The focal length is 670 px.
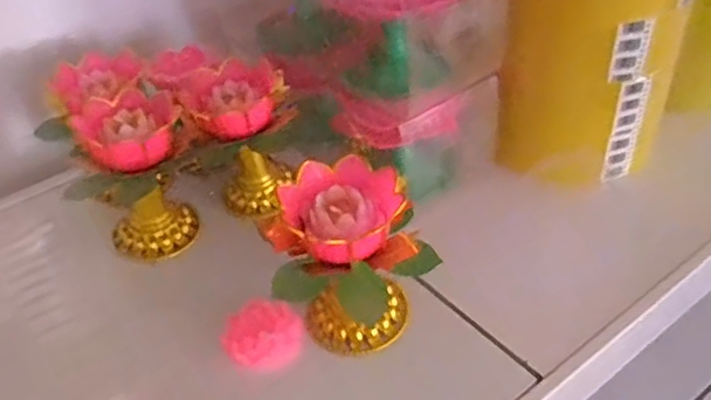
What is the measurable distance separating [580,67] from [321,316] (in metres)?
0.258

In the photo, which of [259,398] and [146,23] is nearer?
[259,398]

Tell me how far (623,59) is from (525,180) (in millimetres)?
115

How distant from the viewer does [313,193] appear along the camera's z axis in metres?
0.379

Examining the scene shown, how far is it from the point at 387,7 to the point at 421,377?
0.232m

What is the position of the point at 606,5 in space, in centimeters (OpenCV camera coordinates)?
(17.0, -13.2, 45.5)

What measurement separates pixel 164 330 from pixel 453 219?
0.225 m

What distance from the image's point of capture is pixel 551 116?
50.5 cm

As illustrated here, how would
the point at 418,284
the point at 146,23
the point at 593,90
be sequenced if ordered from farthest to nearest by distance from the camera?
the point at 146,23 > the point at 593,90 > the point at 418,284

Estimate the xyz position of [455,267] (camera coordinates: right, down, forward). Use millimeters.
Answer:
(78, 52, 520)

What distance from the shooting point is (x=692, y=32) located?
520mm

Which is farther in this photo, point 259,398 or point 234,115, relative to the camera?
point 234,115

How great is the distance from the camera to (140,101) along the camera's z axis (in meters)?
0.468

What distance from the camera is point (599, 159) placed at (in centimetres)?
49.7

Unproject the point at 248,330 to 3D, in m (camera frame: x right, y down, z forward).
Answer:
(-0.067, 0.081, 0.417)

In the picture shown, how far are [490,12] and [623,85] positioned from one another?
0.343 ft

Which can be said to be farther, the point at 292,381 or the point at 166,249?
the point at 166,249

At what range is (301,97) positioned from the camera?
1.618 ft

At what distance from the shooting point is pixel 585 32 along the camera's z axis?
47.0 centimetres

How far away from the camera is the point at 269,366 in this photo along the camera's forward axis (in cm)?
41.0

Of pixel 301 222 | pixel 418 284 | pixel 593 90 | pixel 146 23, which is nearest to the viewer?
pixel 301 222

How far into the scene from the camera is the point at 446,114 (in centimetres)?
48.1

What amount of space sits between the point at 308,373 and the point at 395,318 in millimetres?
64
